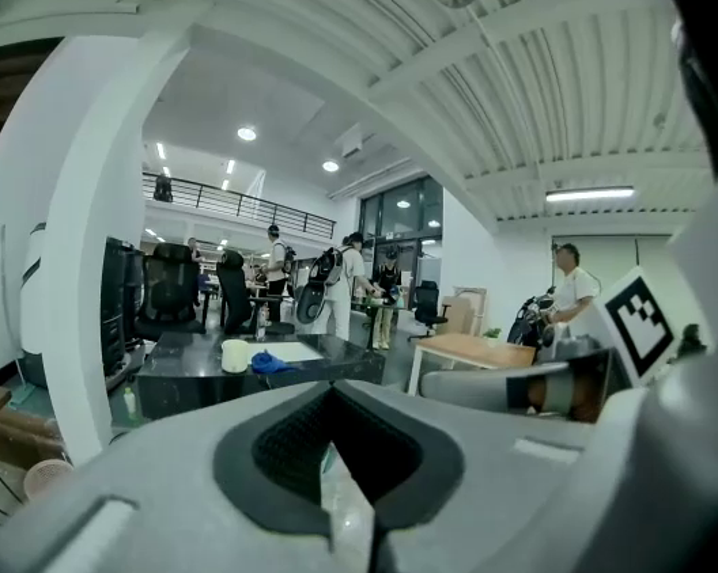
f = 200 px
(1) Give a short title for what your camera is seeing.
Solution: People at work in a bright, open office
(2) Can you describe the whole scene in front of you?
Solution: I see a large, white-walled indoor space with a corrugated ceiling and a railed upper level. Several people, some wearing backpacks, stand around tables and office chairs. Closer to me are a dark, shiny table and a wooden-topped one, with part of my gripper along the bottom of the view.
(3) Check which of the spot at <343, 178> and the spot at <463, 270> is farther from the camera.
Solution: The spot at <343, 178>.
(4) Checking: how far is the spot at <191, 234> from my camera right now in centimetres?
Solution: 460 cm.
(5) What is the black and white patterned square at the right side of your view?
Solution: It's a square fiducial marker, a printed black and white tag.
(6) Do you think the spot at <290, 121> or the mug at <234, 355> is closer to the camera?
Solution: The mug at <234, 355>.
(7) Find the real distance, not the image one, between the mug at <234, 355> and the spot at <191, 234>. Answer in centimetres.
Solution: 618 cm.
